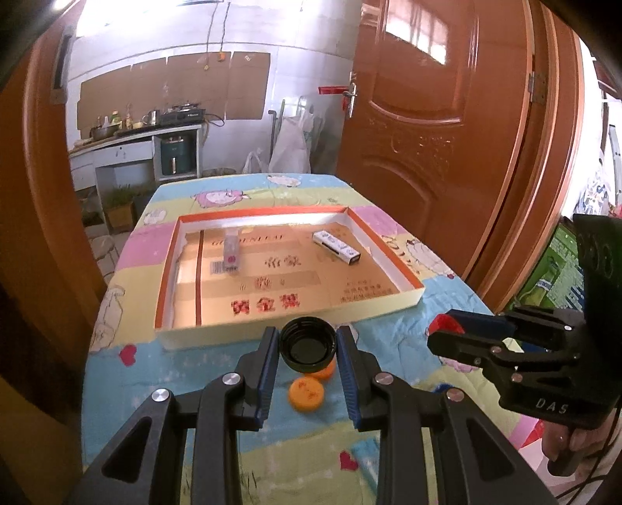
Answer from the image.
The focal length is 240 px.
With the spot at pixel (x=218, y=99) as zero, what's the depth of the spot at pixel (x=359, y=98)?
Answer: -26.2 in.
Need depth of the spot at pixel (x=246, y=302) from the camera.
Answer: 10.1 in.
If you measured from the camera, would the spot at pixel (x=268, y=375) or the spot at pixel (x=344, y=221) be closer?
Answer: The spot at pixel (x=268, y=375).
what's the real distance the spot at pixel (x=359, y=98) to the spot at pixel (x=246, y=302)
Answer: 41.2 in.
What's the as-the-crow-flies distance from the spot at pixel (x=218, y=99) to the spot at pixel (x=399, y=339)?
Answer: 85.3 in.
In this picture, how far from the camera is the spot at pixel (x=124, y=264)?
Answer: 10.7 in.
